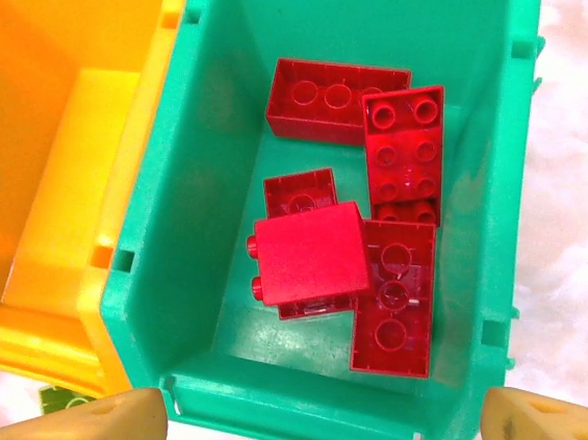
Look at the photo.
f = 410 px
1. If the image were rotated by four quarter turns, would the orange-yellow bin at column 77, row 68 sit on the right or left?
left
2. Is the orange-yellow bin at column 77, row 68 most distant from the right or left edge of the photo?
right
